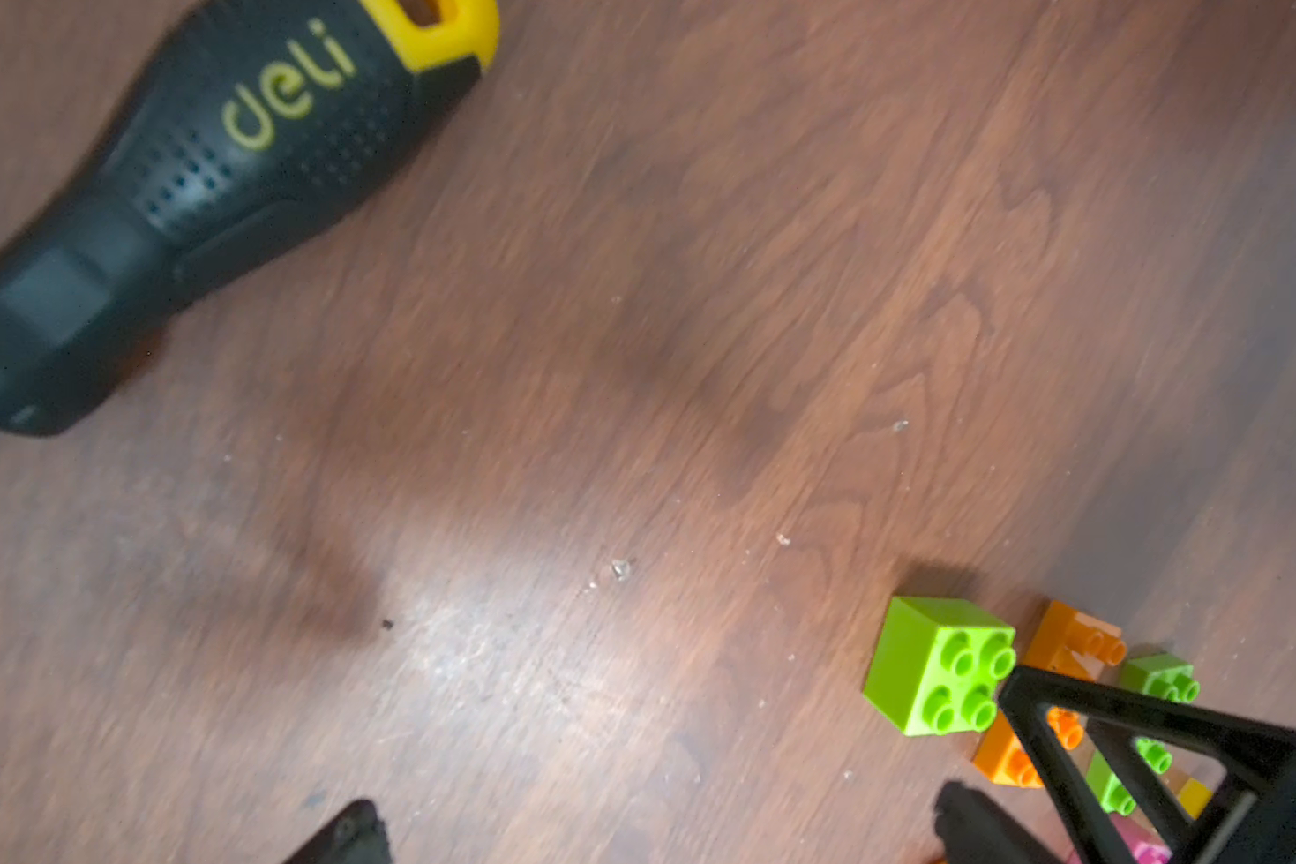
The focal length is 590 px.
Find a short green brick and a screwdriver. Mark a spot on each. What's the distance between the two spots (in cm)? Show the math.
Short green brick: at (945, 657), depth ≈ 17.3 cm
Screwdriver: at (287, 98), depth ≈ 7.9 cm
Difference in the image plane ≈ 16.3 cm
Depth difference = 17.3 - 7.9 = 9.4 cm
Straight-line distance = √(difference in the image plane² + depth difference²) = √(16.3² + 9.4²) = 18.8 cm
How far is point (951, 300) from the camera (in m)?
0.164
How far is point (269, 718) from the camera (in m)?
0.123
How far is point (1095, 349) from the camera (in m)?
0.192
